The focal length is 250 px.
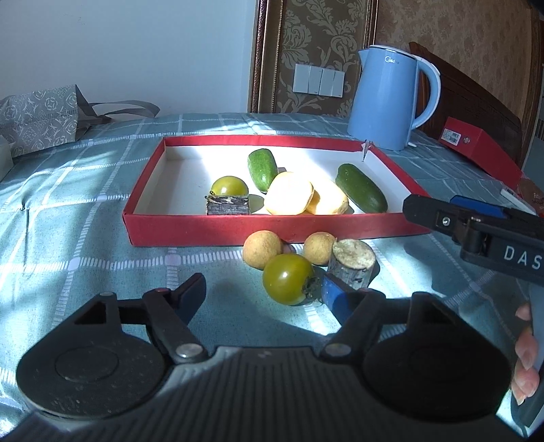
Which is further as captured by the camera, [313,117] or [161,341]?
[313,117]

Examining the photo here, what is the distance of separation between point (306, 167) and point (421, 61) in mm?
403

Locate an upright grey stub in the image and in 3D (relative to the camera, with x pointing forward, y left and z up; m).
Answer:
(351, 262), at (0.163, -0.059, -0.032)

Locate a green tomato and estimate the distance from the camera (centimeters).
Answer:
[288,278], 15.0 centimeters

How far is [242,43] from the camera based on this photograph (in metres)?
0.596

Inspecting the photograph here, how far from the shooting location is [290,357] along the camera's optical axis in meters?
0.057

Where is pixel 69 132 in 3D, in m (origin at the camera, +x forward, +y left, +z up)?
(0.359, 0.371, 0.159)

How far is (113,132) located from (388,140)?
1.934 ft

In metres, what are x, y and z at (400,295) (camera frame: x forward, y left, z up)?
(0.176, -0.110, -0.064)

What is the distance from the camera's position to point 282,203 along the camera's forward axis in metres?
0.230

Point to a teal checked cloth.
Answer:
(68, 218)

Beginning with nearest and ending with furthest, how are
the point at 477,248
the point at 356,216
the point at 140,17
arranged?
the point at 477,248 → the point at 356,216 → the point at 140,17

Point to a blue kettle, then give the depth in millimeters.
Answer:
[390, 97], 452 millimeters

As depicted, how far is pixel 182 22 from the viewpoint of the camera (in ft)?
1.702

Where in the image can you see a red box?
(482,150)

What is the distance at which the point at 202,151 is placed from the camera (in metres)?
0.336

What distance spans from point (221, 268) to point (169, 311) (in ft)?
0.354

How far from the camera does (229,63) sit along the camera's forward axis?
2.042ft

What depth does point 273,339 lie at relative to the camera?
143 mm

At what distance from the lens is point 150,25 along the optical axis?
1.633 feet

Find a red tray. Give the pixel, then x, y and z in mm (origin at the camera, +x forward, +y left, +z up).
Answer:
(272, 227), at (196, -6, -9)

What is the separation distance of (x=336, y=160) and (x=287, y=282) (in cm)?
27.2

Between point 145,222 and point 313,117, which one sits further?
point 313,117
